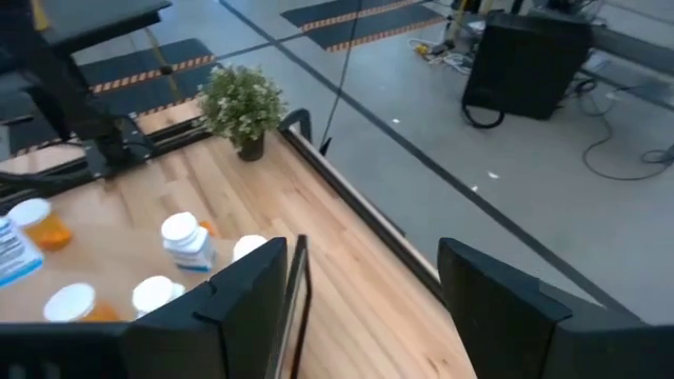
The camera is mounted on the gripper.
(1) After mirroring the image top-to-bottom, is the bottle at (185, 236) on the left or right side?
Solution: left
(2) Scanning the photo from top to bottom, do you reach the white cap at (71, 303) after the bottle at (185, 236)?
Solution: yes
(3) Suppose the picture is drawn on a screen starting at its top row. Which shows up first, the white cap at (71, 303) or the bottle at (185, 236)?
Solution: the bottle
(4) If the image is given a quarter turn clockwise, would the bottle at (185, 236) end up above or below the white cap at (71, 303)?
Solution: below
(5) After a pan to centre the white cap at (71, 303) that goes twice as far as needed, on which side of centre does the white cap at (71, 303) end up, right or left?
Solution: right
